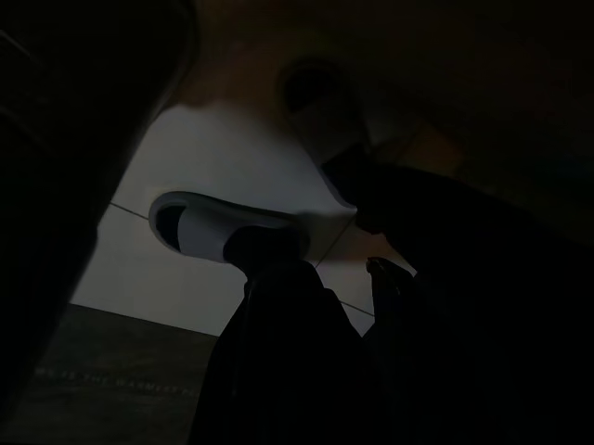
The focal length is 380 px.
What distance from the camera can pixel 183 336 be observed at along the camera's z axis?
0.769 m

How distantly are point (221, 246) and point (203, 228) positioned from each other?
0.134 feet

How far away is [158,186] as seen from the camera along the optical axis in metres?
0.598

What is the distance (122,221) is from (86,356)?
1.043 ft

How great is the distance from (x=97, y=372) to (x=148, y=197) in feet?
1.346

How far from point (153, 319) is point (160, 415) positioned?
269mm

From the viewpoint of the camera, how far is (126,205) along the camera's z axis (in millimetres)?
602

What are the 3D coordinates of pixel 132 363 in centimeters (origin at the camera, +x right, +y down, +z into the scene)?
(-34.0, 30.4, 76.6)

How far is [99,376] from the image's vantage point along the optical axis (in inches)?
29.86

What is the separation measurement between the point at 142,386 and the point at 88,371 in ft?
0.367

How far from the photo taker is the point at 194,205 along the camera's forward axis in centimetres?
60.6

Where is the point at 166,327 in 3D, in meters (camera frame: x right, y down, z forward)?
(-0.263, 0.224, 0.750)

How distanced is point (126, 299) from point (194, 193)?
0.849ft

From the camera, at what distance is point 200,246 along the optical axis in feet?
1.958

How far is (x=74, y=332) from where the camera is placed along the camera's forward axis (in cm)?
70.8

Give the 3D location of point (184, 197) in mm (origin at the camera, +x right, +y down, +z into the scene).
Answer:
(-184, -30, 609)

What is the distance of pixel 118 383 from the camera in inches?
30.52

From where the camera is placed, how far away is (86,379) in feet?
2.474
